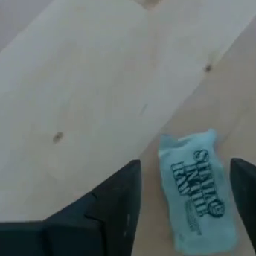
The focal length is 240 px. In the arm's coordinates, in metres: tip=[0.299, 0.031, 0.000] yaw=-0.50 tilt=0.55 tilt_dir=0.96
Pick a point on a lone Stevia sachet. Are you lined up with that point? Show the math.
Lone Stevia sachet: pixel (193, 189)
Spot straight below the gripper: (182, 166)
Error right in the picture ≈ 0.004 m
Error up in the picture ≈ -0.010 m
Picture right, in the arm's axes = (cos(yaw), sin(yaw)) = (cos(-0.50), sin(-0.50)) = (0.878, -0.479)
Picture up, in the arm's axes = (-sin(yaw), cos(yaw)) = (0.479, 0.878)
Move = error right × picture right + error up × picture up = 0.004 × (0.878, -0.479) + (-0.010) × (0.479, 0.878) = (-0.001, -0.011) m
Goal = tip + move = (0.299, 0.031) + (-0.001, -0.011) = (0.298, 0.020) m
Length of the move = √((-0.001)² + (-0.011)²) = 0.011 m
Lined up (within 0.02 m)? 0.011 < 0.02, so yes
